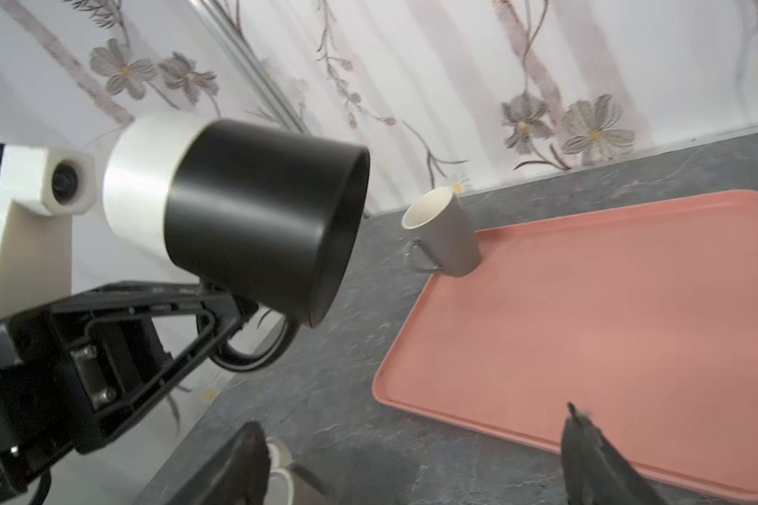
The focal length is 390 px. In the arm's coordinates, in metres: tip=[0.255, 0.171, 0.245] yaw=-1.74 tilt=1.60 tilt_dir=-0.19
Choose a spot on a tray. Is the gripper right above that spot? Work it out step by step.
Tray: pixel (623, 307)
Going straight down, the gripper lands: below the picture
Error right in the picture ~ 0.093 m
Error up in the picture ~ 0.234 m
Picture right, in the arm's axes = (cos(yaw), sin(yaw)) = (cos(-1.74), sin(-1.74)) = (-0.168, -0.986)
Picture up, in the arm's axes = (-sin(yaw), cos(yaw)) = (0.986, -0.168)
Move = error right * picture right + error up * picture up = 0.093 * (-0.168, -0.986) + 0.234 * (0.986, -0.168) = (0.215, -0.131) m
New position = tip + move = (0.255, 0.171) + (0.215, -0.131) = (0.470, 0.040) m
Distance to move = sqrt(0.215**2 + (-0.131)**2) = 0.252 m
Lined up (within 0.02 m)? 0.252 >= 0.02, so no
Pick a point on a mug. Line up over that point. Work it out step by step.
Mug: pixel (237, 223)
Going straight down, the gripper lands: below the picture
Error right in the picture ~ -0.049 m
Error up in the picture ~ 0.082 m
Picture right, in the arm's axes = (cos(yaw), sin(yaw)) = (cos(-1.74), sin(-1.74)) = (-0.168, -0.986)
Picture up, in the arm's axes = (-sin(yaw), cos(yaw)) = (0.986, -0.168)
Move = error right * picture right + error up * picture up = -0.049 * (-0.168, -0.986) + 0.082 * (0.986, -0.168) = (0.089, 0.035) m
New position = tip + move = (0.255, 0.171) + (0.089, 0.035) = (0.344, 0.206) m
Distance to move = sqrt(0.089**2 + 0.035**2) = 0.096 m
Lined up before the move (within 0.02 m)? 0.096 >= 0.02, so no
